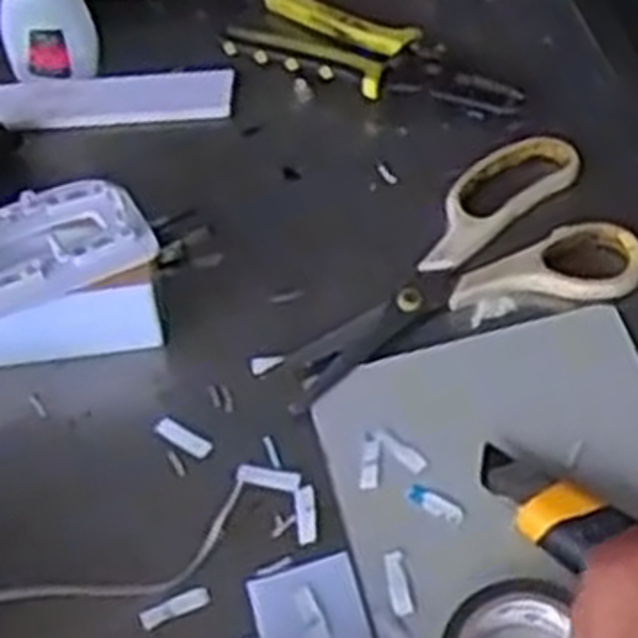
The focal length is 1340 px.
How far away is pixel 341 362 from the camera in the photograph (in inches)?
22.68

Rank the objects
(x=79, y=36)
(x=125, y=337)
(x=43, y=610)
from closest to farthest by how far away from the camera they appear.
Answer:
(x=43, y=610) < (x=125, y=337) < (x=79, y=36)

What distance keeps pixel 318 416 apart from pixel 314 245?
0.311 feet

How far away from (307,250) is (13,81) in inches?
7.52

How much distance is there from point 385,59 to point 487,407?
21.4 cm

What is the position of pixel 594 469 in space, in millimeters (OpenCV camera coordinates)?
(111, 60, 539)

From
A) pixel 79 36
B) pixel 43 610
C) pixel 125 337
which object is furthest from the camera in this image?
pixel 79 36

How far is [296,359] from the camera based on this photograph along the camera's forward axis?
0.58m

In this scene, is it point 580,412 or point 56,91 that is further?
point 56,91

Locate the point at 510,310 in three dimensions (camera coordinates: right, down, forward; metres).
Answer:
(0.085, -0.003, 0.592)

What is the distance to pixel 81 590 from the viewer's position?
1.692ft

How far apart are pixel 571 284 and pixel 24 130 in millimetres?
282

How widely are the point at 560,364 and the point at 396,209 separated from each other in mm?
116

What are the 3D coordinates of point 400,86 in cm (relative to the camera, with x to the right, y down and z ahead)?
(4.1, -11.8, 67.2)

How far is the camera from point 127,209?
57.9 cm

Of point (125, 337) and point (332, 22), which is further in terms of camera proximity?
point (332, 22)

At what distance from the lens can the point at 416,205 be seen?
0.63m

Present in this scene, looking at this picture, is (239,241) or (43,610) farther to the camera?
(239,241)

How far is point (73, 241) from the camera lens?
0.58 m

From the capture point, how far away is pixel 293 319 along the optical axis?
0.60 m

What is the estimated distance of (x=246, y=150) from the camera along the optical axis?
666mm

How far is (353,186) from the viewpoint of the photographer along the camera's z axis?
0.65m

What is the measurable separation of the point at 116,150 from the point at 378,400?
0.650 ft
